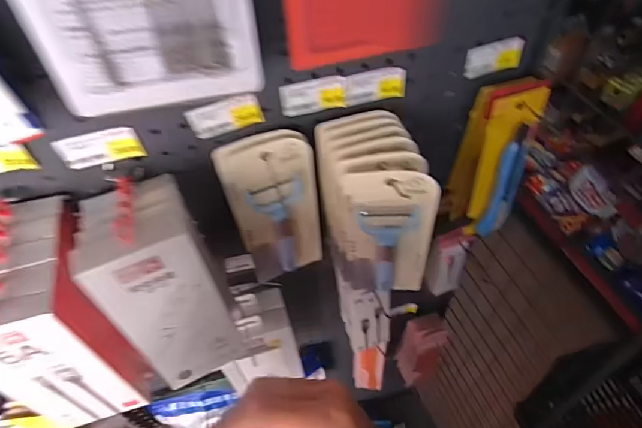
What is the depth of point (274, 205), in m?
0.462
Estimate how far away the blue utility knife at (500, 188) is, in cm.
53.1
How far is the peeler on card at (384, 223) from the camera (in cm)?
45.8
